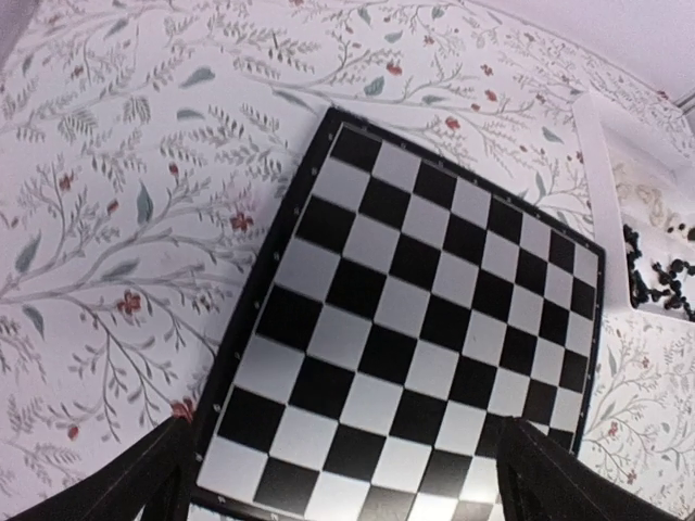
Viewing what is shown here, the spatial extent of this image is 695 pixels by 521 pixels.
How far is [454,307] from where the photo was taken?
9.29 inches

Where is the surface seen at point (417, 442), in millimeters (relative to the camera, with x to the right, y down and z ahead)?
(45, 115, 205)

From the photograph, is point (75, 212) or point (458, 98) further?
point (458, 98)

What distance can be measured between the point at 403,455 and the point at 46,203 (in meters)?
0.295

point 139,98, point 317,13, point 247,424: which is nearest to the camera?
point 247,424

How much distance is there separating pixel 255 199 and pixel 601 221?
1.055ft

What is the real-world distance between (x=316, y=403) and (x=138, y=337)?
0.115 m

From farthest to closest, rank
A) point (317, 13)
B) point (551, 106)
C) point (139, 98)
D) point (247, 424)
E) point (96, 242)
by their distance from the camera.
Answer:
point (551, 106), point (317, 13), point (139, 98), point (96, 242), point (247, 424)

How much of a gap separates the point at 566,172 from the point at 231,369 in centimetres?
35.6

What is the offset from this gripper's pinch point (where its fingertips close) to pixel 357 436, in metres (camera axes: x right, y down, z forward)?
(0.008, 0.054, 0.105)

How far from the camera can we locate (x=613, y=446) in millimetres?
255

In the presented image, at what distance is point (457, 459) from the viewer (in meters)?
0.207

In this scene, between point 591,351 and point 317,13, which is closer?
point 591,351

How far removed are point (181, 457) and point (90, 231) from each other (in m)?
0.190

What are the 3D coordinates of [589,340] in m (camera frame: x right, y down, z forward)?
(0.204, 0.071, 0.258)

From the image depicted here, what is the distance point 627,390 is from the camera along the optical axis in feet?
0.905

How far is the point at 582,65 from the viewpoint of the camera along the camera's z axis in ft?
1.376

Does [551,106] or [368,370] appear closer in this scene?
[368,370]

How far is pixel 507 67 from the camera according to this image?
35.8 centimetres

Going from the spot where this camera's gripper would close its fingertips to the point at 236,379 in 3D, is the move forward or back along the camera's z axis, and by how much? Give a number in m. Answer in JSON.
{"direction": "forward", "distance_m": 0.099}

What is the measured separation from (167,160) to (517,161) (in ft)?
0.975

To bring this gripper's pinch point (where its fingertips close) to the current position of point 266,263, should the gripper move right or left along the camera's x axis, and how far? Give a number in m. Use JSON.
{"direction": "left", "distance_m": 0.046}

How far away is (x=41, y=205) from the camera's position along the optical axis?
0.203m

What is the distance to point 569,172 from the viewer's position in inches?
13.05

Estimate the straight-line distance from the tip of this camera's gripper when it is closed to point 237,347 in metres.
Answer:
0.120

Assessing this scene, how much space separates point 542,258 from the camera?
0.877 feet

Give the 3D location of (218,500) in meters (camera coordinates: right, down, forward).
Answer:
(-0.071, 0.138, 0.169)
